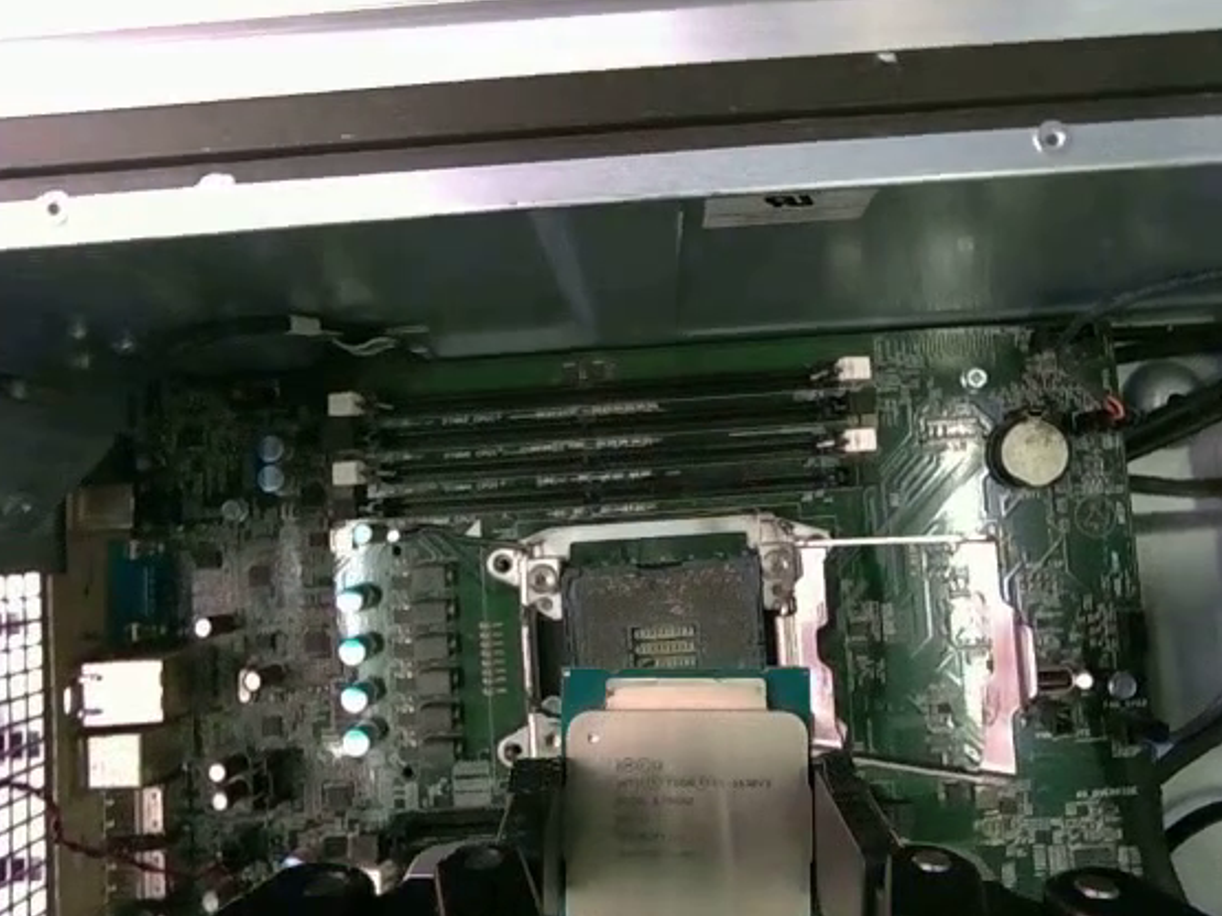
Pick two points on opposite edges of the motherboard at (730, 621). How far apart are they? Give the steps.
Actual size ≈ 30.3 cm
Endpoints: (112, 647), (1137, 605)
Apparent size = √((1137 − 112)² + (647 − 605)²) = 1026 px
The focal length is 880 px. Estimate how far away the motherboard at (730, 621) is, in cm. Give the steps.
Depth = focal length × actual size ÷ apparent size = 880 × 30.3 ÷ 1026 = 26.0 cm
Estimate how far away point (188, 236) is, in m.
0.122
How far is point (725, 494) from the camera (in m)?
0.262
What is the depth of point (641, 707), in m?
0.155
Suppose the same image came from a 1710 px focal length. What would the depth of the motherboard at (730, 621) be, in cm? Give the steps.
Depth = focal length × actual size ÷ apparent size = 1710 × 30.3 ÷ 1026 = 50.5 cm
